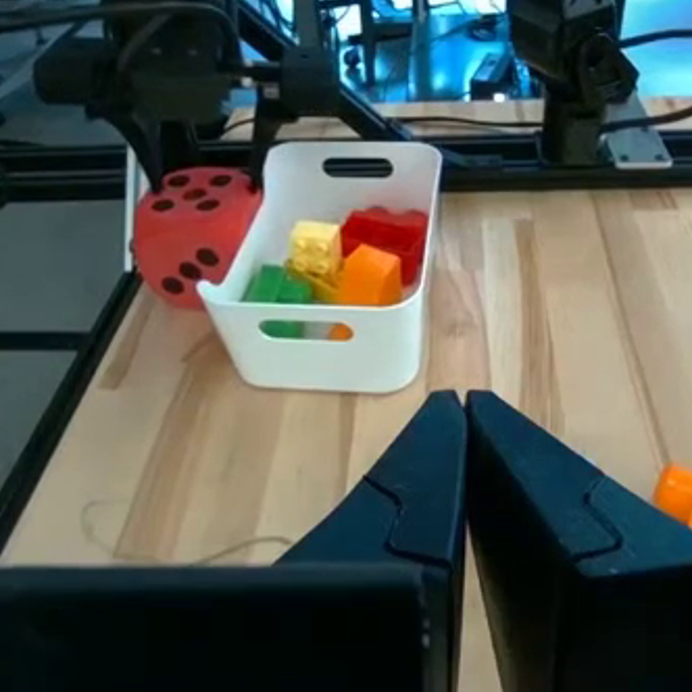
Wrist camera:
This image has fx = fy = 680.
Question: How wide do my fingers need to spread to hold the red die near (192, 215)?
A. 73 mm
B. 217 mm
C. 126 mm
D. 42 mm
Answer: A.

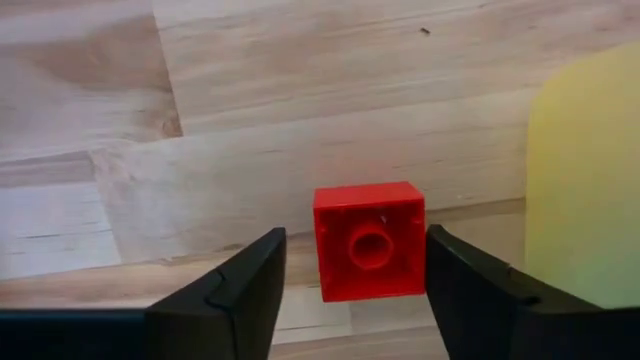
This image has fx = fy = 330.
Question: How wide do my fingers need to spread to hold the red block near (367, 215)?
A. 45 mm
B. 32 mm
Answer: B.

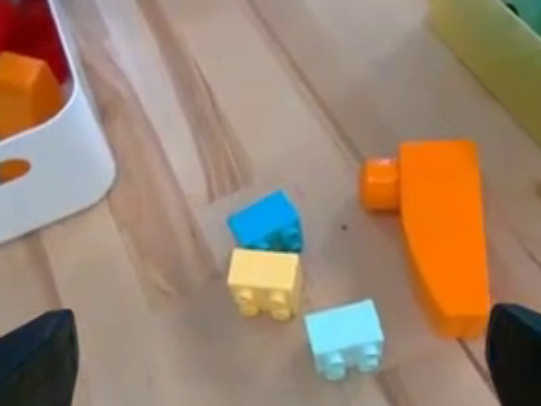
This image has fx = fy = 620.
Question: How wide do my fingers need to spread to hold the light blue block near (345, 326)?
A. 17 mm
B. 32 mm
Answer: B.

